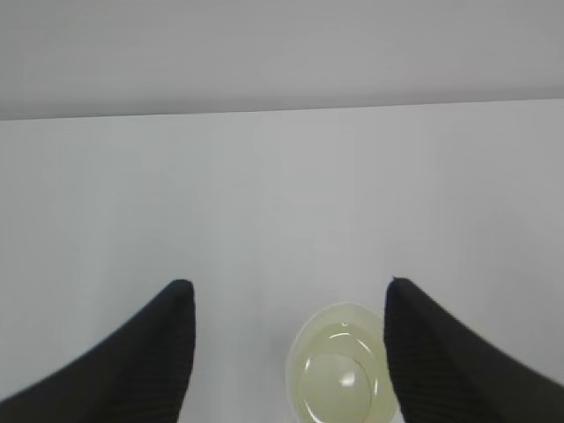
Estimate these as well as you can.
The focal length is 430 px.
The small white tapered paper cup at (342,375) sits 31.2 cm from the camera.
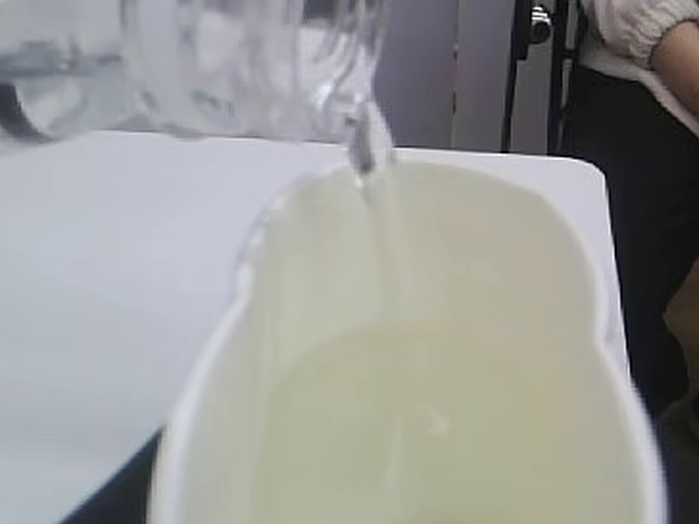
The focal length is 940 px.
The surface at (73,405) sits 46.3 cm from the camera.
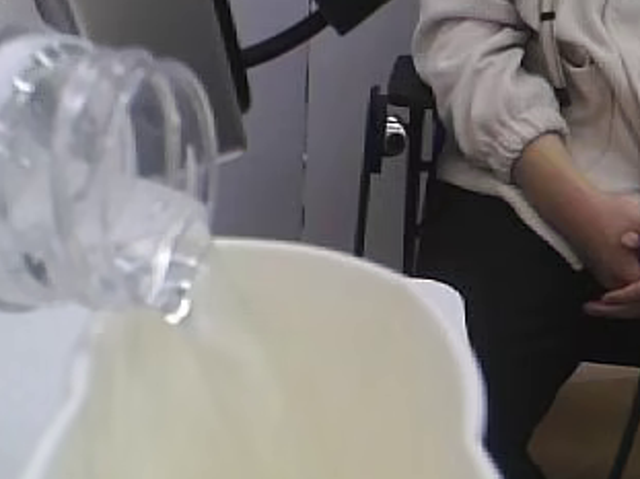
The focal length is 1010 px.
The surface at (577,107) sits 121.1 cm from the camera.
